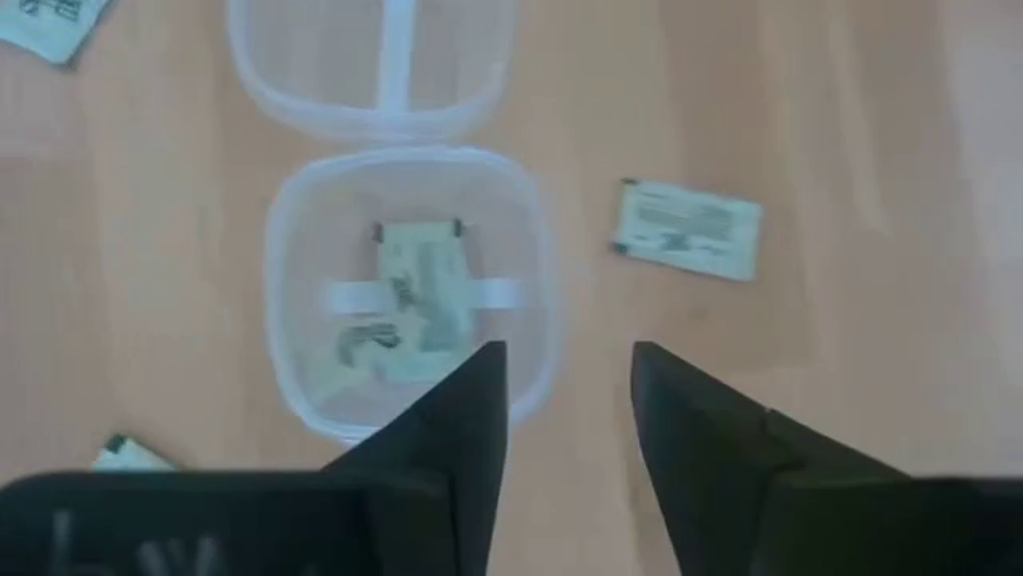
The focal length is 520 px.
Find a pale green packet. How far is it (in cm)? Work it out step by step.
Location: (691, 231)
Opposite edges: (620, 214), (756, 243)
Apparent size = √((756 − 620)² + (243 − 214)²) = 139 px
True size ≈ 6.4 cm
Depth = focal length × true size ÷ apparent size = 520 × 6.4 ÷ 139 = 23.9 cm
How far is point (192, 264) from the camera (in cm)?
19.3
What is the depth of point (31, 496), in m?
0.032
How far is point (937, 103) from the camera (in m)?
0.252
